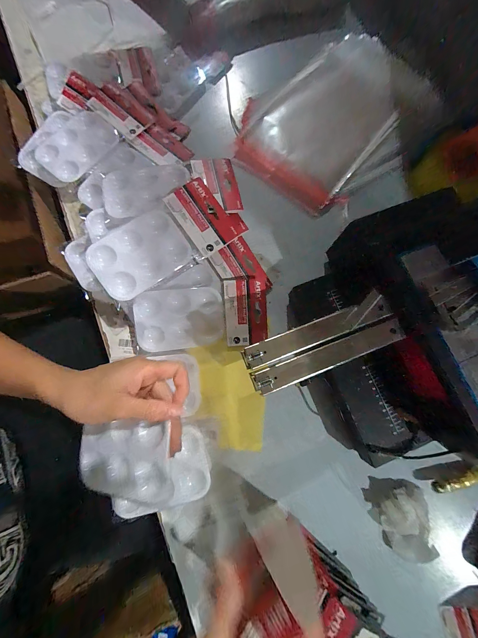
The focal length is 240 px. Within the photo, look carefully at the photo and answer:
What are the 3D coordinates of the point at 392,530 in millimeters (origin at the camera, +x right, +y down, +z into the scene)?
(207, 285, 327)

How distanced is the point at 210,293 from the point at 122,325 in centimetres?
14.8

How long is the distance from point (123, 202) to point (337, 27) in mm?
568

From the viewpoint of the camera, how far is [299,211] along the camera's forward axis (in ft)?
1.41

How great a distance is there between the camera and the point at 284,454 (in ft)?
1.15

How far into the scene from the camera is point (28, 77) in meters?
0.45

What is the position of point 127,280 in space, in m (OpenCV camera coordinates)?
(-0.148, -0.052, 0.321)

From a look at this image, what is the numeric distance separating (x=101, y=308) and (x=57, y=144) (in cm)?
27.6

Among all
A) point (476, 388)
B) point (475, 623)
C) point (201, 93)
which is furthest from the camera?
point (201, 93)

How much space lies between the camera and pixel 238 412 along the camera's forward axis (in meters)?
0.36

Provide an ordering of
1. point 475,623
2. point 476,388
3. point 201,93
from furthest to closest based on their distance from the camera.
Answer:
point 201,93 > point 475,623 > point 476,388

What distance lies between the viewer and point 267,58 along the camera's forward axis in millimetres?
477

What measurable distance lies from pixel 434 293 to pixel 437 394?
120mm

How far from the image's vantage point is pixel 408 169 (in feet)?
1.44

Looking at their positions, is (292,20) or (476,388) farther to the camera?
(292,20)

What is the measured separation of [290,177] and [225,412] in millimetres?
420

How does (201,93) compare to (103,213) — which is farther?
(201,93)

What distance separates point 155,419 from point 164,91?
22.70 inches

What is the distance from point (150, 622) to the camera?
398 millimetres

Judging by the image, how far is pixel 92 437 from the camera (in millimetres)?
270

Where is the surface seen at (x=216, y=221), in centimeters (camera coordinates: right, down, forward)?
(-3.2, -14.1, 34.9)

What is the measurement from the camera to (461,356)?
0.27 metres

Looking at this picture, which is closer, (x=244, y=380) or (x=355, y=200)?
(x=244, y=380)
